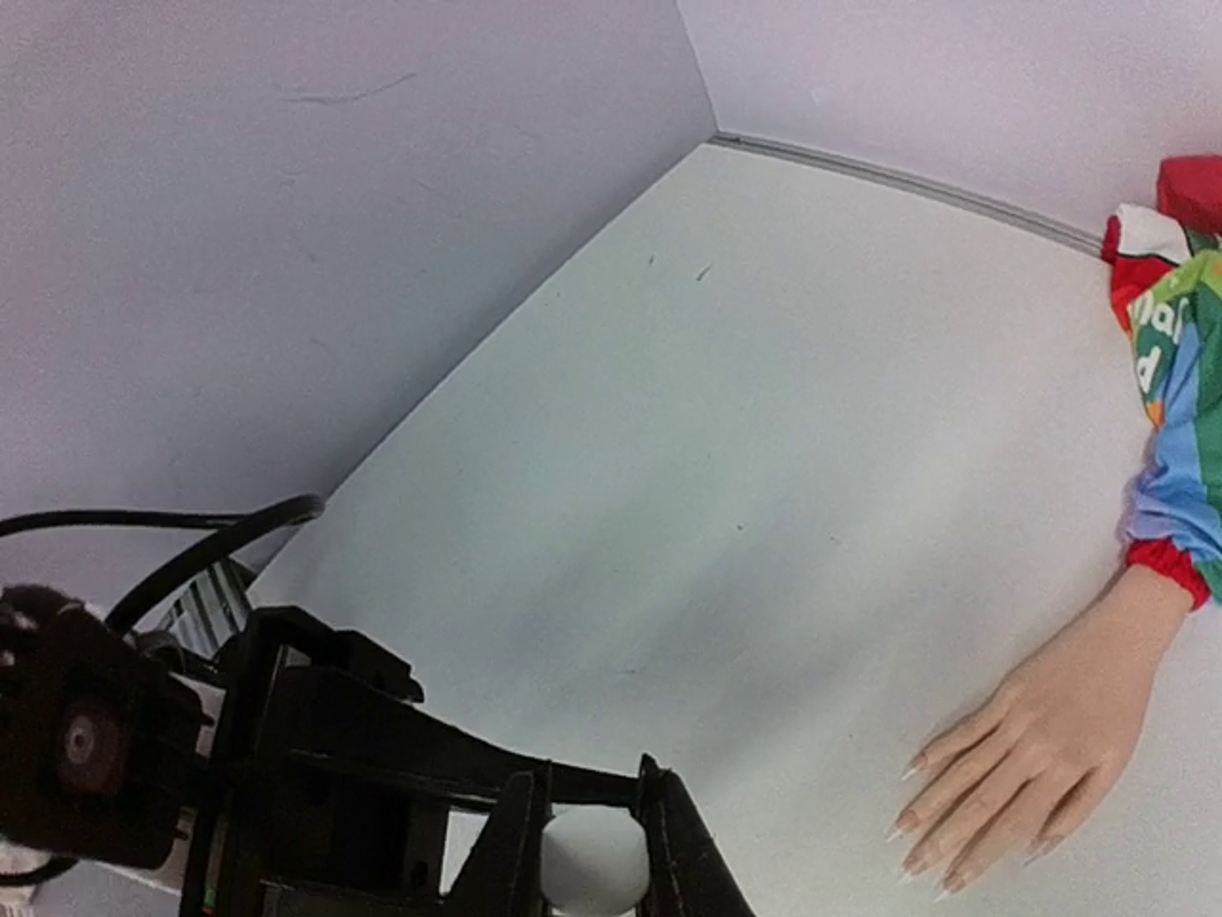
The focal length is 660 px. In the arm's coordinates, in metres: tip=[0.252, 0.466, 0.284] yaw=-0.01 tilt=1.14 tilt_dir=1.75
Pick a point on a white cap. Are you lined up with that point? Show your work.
White cap: pixel (594, 862)
Going straight down, the gripper lands at: (796, 842)
Offset right in the picture ≈ 0.002 m
Offset up in the picture ≈ -0.012 m
Picture right, in the arm's axes = (cos(yaw), sin(yaw)) = (cos(-0.01), sin(-0.01)) = (1.000, -0.010)
Picture up, in the arm's axes = (-sin(yaw), cos(yaw)) = (0.010, 1.000)
Move = offset right · picture right + offset up · picture up = 0.002 · (1.000, -0.010) + (-0.012) · (0.010, 1.000) = (0.002, -0.012) m
New position = tip + move = (0.252, 0.466) + (0.002, -0.012) = (0.254, 0.454) m
Distance to move = √(0.002² + (-0.012)²) = 0.012 m
Lined up (within 0.02 m)? 0.012 < 0.02, so yes
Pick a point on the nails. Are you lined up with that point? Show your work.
Nails: pixel (900, 830)
Going straight down, the gripper lands at: (796, 842)
Offset right in the picture ≈ 0.057 m
Offset up in the picture ≈ -0.002 m
Picture right, in the arm's axes = (cos(yaw), sin(yaw)) = (cos(-0.01), sin(-0.01)) = (1.000, -0.010)
Picture up, in the arm's axes = (-sin(yaw), cos(yaw)) = (0.010, 1.000)
Move = offset right · picture right + offset up · picture up = 0.057 · (1.000, -0.010) + (-0.002) · (0.010, 1.000) = (0.057, -0.003) m
New position = tip + move = (0.252, 0.466) + (0.057, -0.003) = (0.309, 0.463) m
Distance to move = √(0.057² + (-0.003)²) = 0.057 m
Lined up (within 0.02 m)? 0.057 ≥ 0.02, so no
